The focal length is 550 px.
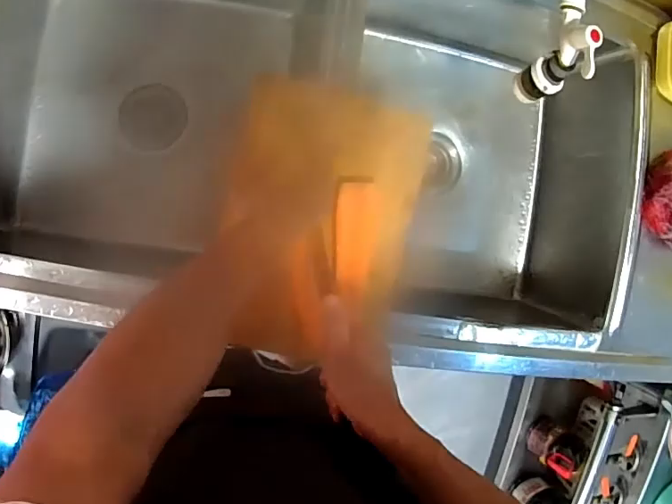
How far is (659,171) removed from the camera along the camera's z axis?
2.392 feet

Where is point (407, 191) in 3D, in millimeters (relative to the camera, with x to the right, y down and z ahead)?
(87, -73, 662)

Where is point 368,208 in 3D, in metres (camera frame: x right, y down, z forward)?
(0.038, -0.050, 0.640)

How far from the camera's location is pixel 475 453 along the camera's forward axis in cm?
166.8

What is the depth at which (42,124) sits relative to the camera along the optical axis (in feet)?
2.677

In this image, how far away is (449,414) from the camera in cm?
155.3

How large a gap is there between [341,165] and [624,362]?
56.3cm

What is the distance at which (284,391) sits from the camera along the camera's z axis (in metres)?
0.549

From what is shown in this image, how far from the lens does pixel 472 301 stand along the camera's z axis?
1.018 metres

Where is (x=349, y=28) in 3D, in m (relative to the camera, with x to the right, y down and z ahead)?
(0.026, -0.279, 0.652)

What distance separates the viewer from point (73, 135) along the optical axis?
0.828 m

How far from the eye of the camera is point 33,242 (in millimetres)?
809

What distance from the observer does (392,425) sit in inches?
17.38
